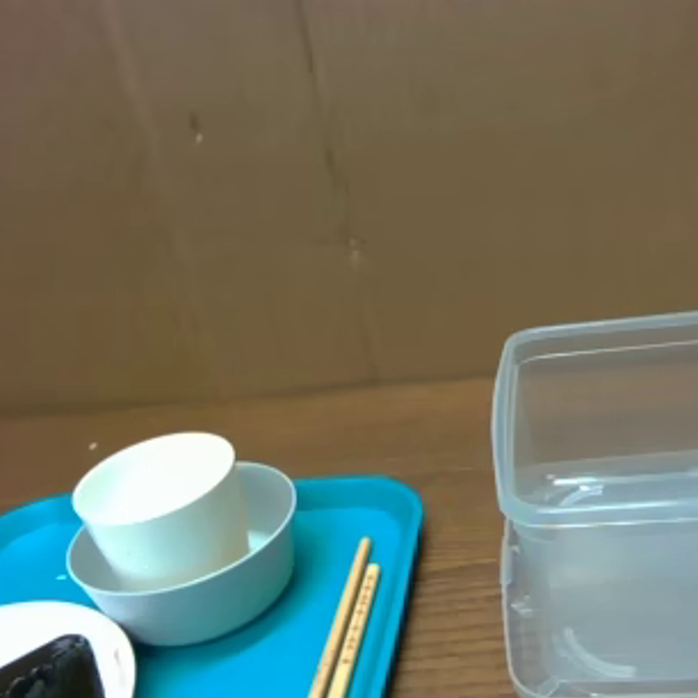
A straight line from the small white bowl located at (192,612) to the cup located at (156,498) would be 5.9 centimetres long.
To fit around the cup located at (156,498), the fingers should spread 7.1 centimetres.
